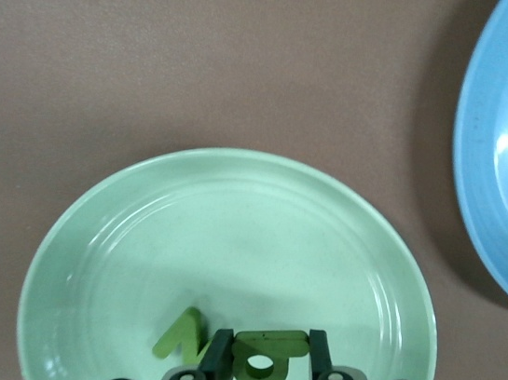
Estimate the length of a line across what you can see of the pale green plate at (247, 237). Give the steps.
Real size ≈ 17.4 cm
Opposite edges: (24, 289), (414, 261)
Size in pixels = √((414 - 24)² + (289 - 261)²) = 391 px
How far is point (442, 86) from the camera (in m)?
0.168
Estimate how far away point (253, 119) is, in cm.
17.2
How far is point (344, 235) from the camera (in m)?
0.177
